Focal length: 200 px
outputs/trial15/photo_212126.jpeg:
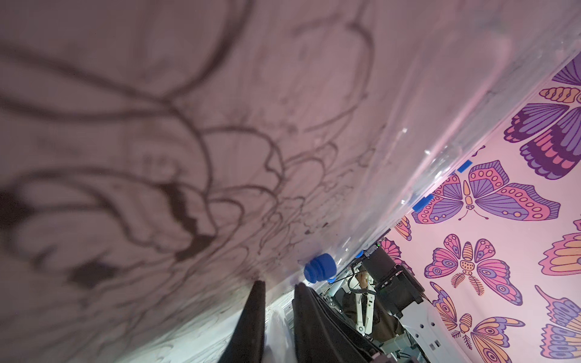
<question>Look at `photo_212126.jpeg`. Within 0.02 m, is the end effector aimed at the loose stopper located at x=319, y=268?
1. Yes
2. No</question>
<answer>2. No</answer>
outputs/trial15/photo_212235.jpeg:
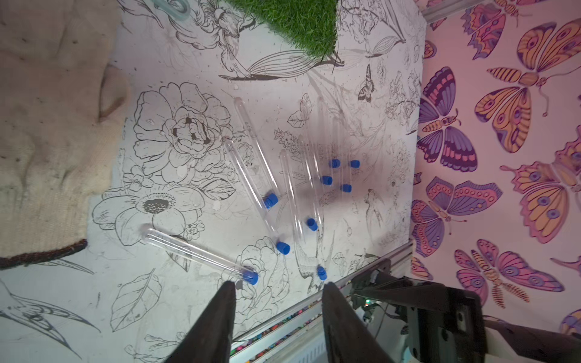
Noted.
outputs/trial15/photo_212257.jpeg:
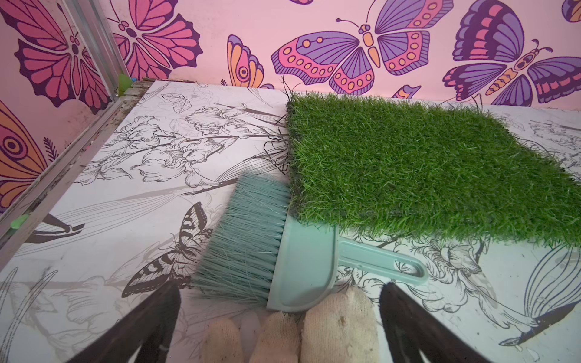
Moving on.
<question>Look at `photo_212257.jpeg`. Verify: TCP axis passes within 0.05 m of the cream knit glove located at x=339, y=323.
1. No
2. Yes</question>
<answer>1. No</answer>
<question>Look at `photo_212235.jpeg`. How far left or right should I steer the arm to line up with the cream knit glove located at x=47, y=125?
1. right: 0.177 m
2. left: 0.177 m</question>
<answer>2. left: 0.177 m</answer>
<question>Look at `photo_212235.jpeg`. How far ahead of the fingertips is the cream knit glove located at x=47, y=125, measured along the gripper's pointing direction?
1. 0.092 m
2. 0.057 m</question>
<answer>1. 0.092 m</answer>
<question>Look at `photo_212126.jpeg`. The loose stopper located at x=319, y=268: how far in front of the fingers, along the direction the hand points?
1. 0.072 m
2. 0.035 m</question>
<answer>2. 0.035 m</answer>
